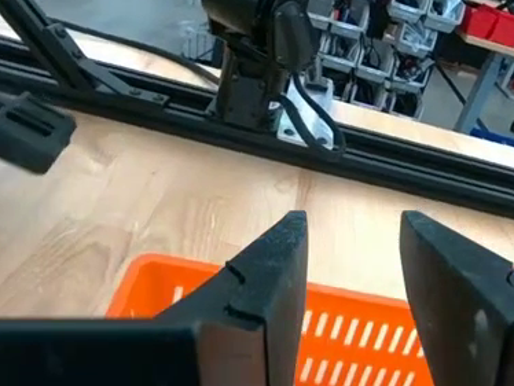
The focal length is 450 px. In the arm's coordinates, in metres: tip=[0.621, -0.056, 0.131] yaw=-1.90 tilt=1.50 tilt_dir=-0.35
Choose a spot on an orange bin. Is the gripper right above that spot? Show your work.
Orange bin: pixel (359, 356)
Going straight down, the gripper lands: below the picture
Gap right in the picture ≈ 0.039 m
Gap up in the picture ≈ 0.051 m
Picture right, in the arm's axes = (cos(yaw), sin(yaw)) = (cos(-1.90), sin(-1.90)) = (-0.323, -0.946)
Picture up, in the arm's axes = (-sin(yaw), cos(yaw)) = (0.946, -0.323)
Move = gap right * picture right + gap up * picture up = 0.039 * (-0.323, -0.946) + 0.051 * (0.946, -0.323) = (0.036, -0.053) m
Goal = tip + move = (0.621, -0.056) + (0.036, -0.053) = (0.657, -0.109) m
Distance to move = sqrt(0.036^2 + (-0.053)^2) = 0.064 m
Lined up (within 0.02 m)? 0.064 >= 0.02, so no
